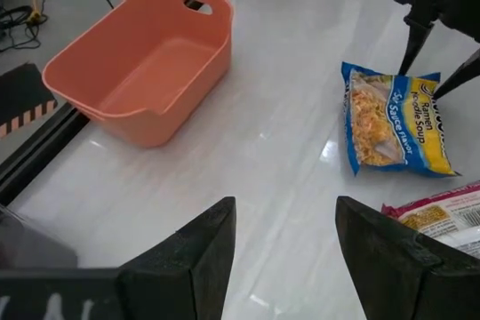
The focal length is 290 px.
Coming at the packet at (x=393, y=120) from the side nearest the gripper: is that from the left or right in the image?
Left.
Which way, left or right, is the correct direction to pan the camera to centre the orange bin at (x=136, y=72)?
Left.
